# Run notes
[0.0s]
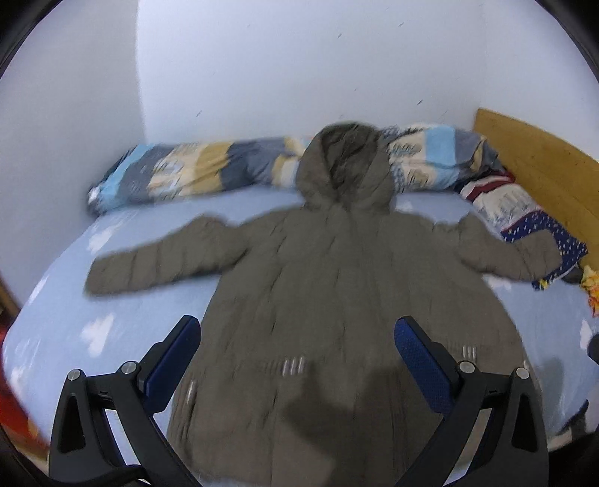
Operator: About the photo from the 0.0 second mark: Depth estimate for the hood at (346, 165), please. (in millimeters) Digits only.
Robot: 624
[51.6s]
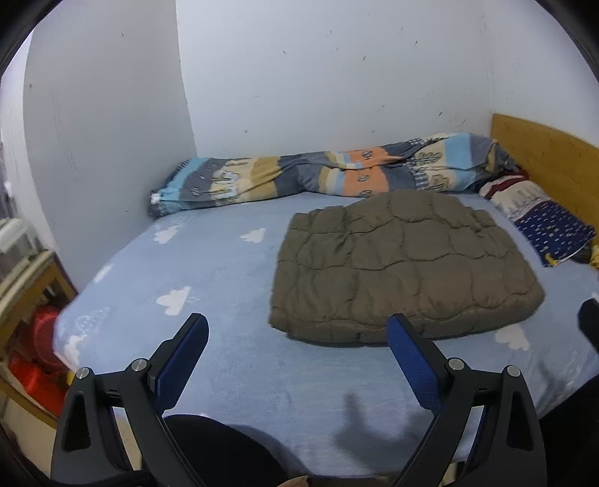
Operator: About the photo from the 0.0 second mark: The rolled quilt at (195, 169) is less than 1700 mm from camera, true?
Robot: Yes.
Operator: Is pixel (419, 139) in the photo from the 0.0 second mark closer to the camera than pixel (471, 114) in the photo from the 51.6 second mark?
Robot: Yes.
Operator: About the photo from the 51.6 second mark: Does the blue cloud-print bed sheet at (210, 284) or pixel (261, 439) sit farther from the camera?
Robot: blue cloud-print bed sheet at (210, 284)
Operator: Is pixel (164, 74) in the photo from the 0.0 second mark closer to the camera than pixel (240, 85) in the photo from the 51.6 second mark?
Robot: Yes.
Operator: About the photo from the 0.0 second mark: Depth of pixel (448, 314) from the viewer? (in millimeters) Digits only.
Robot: 297
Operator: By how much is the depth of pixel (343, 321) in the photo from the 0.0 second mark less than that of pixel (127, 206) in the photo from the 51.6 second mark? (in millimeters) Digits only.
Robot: 456
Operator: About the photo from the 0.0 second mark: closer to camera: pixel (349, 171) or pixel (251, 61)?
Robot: pixel (349, 171)
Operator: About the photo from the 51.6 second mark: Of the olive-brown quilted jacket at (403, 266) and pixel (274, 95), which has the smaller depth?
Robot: olive-brown quilted jacket at (403, 266)
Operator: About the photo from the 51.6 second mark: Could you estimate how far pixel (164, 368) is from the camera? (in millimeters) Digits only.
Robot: 68
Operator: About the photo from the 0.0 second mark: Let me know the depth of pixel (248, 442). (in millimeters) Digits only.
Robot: 177
